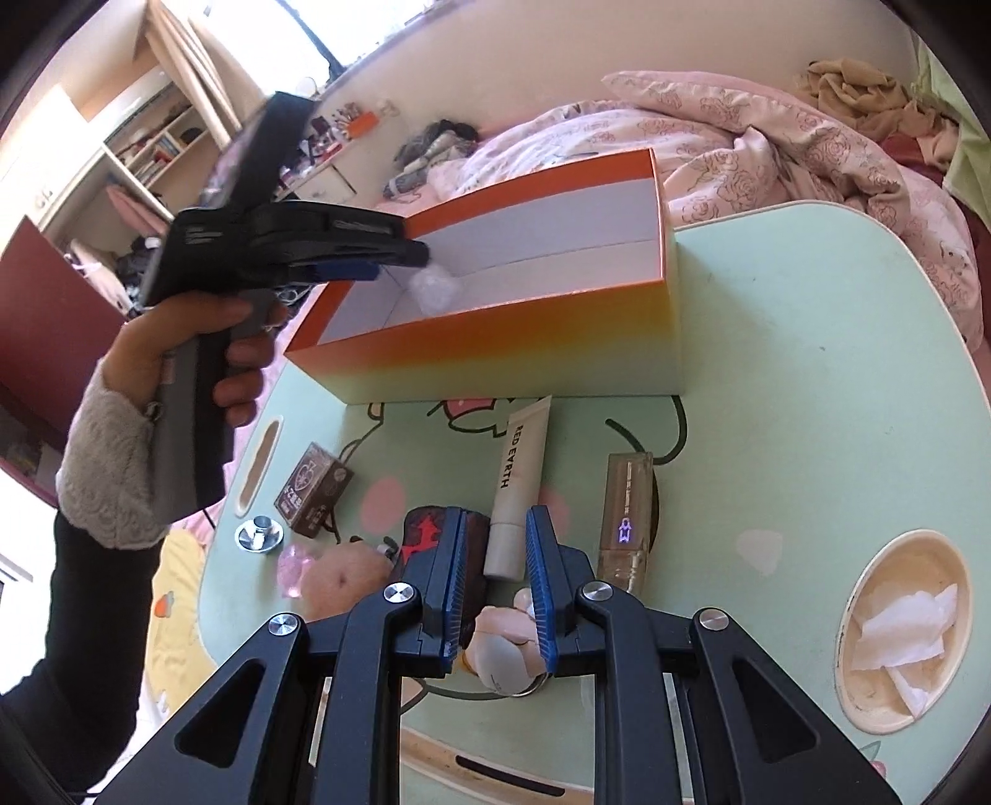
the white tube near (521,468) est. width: 1.8 centimetres
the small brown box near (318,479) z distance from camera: 22.1 centimetres
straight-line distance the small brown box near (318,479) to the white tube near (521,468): 13.7 centimetres
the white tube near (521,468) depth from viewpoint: 16.1 centimetres
